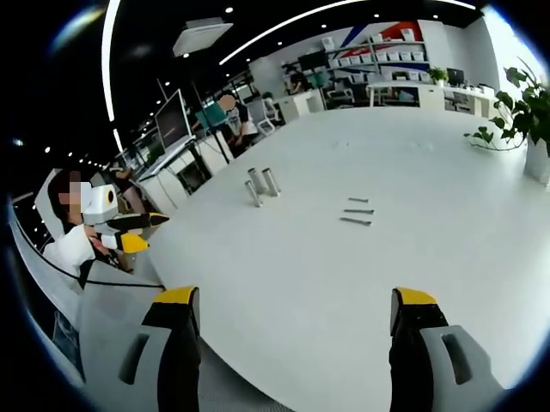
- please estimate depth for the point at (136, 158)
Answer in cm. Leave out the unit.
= 342.2
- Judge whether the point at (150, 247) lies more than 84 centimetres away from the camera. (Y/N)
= N
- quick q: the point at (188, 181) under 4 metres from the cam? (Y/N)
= Y
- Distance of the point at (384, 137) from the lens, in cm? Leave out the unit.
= 47.9
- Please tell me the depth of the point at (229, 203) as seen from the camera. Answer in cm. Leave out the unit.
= 46.1
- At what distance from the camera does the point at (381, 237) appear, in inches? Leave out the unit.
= 9.3
